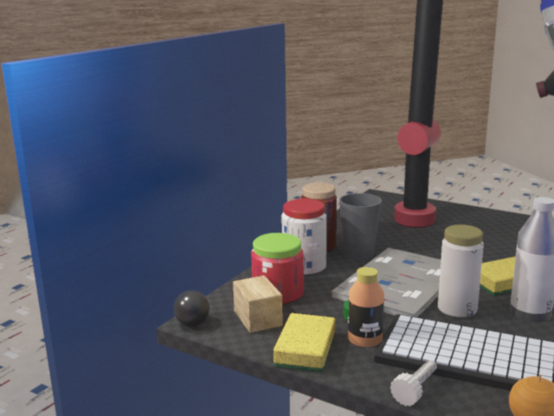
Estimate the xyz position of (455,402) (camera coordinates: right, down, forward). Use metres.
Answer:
(0.232, 0.252, 0.869)

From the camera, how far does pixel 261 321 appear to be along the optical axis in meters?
1.04

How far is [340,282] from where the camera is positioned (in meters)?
1.21

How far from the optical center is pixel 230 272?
168.2cm

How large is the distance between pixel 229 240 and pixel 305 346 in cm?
73.1

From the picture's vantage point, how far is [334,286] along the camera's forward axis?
46.83 inches

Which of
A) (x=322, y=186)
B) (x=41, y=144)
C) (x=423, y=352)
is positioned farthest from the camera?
(x=322, y=186)

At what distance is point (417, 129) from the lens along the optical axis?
4.520 feet

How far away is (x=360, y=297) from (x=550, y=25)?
0.66 m

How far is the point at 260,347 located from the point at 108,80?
0.57 m

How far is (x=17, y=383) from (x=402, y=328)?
6.240 ft

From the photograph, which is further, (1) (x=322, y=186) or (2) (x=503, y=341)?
(1) (x=322, y=186)

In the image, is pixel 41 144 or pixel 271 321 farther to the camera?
pixel 41 144

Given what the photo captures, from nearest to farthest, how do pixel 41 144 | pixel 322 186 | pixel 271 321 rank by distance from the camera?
pixel 271 321, pixel 41 144, pixel 322 186

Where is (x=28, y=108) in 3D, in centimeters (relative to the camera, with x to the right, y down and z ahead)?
(-40.4, -16.1, 108.8)

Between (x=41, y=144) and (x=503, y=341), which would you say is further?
(x=41, y=144)

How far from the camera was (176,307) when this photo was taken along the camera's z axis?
3.430 ft

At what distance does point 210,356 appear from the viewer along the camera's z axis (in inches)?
40.01

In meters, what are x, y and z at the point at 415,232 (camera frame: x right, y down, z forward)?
(0.293, 0.052, 1.421)

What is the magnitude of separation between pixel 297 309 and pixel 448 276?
25.1cm

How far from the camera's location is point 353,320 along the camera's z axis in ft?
3.27

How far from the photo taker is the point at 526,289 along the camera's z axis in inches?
41.24

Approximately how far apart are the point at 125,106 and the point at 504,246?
2.605 ft
